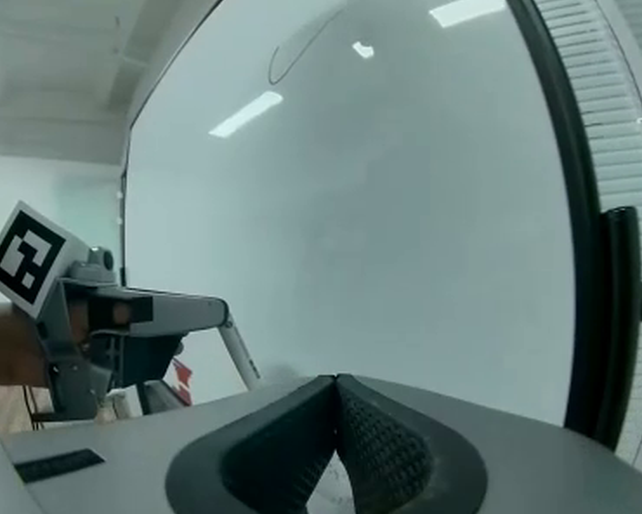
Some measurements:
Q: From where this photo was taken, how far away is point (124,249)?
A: Close to 0.875 m.
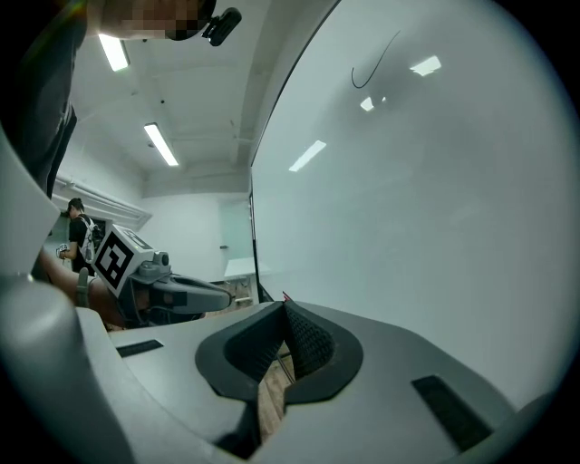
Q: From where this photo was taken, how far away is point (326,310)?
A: Close to 0.086 m.
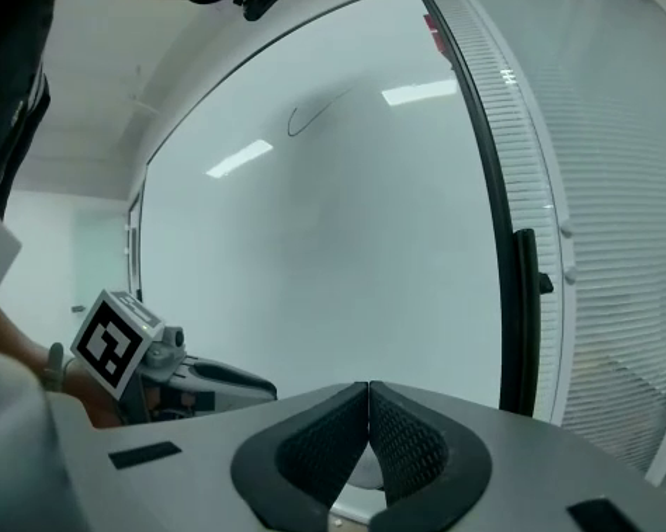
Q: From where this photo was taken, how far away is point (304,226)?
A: Close to 0.312 m.
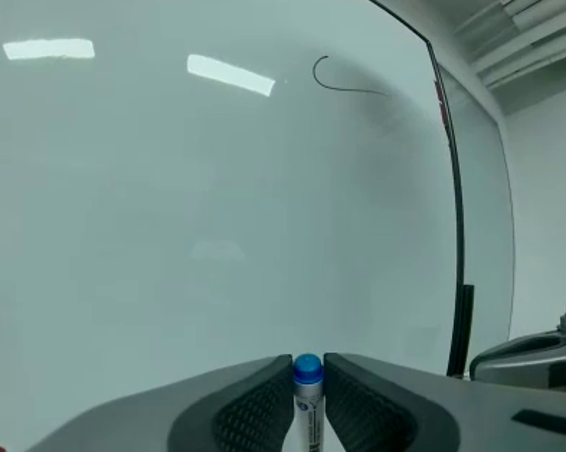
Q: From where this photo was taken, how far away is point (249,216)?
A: Close to 0.182 m.
